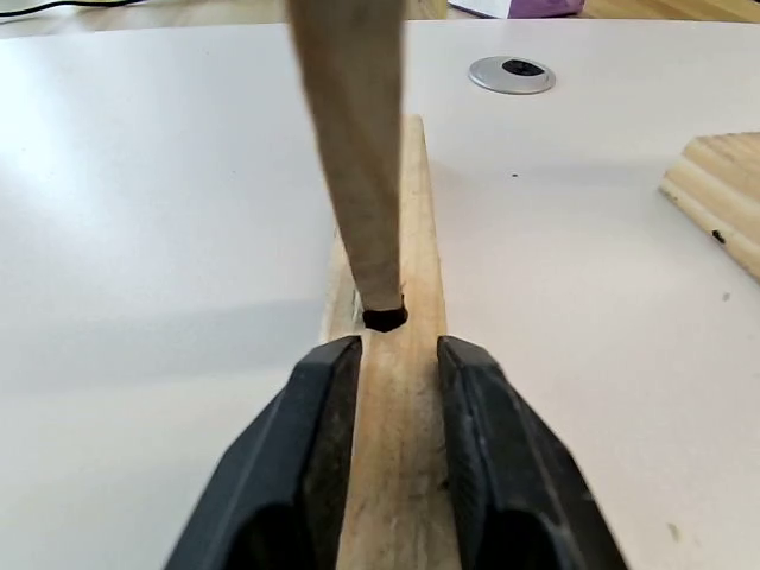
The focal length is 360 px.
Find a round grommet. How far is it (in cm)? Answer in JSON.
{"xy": [500, 74], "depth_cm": 25.3}
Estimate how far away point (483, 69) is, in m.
0.257
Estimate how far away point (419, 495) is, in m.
0.079
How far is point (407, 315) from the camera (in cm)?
10.8
